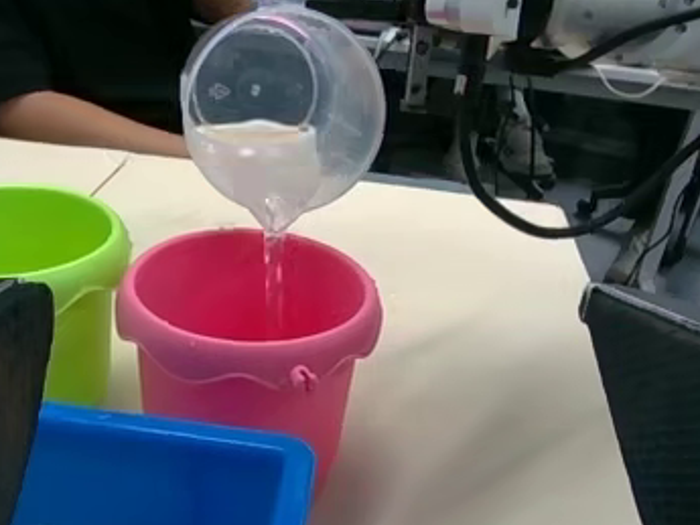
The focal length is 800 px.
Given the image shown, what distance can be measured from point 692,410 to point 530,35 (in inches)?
13.93

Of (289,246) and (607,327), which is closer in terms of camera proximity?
(607,327)

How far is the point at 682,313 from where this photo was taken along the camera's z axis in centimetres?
8.7

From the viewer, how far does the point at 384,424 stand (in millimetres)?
416

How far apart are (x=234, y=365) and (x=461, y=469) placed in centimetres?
14.8

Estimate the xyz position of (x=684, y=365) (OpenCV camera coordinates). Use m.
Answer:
(0.033, 0.010, 0.082)

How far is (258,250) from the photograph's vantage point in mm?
392

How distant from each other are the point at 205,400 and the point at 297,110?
0.446ft

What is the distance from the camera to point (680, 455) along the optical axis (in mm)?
82

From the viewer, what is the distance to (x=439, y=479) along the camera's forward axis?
385 mm

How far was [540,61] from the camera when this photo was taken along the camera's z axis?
0.422 meters

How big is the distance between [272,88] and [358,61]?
40 mm

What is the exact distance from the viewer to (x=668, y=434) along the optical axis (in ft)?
0.279

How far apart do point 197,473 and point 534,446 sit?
20.5 centimetres

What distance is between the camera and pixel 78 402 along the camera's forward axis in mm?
375

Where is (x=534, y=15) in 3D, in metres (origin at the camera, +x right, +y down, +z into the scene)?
(0.090, -0.122, 0.398)

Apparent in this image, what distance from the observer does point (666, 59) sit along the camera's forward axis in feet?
1.326

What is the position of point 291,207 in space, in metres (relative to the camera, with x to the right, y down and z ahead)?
(-0.028, -0.025, 0.371)

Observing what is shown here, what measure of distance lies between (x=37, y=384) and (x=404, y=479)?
0.309 meters

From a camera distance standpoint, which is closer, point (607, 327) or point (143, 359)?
point (607, 327)
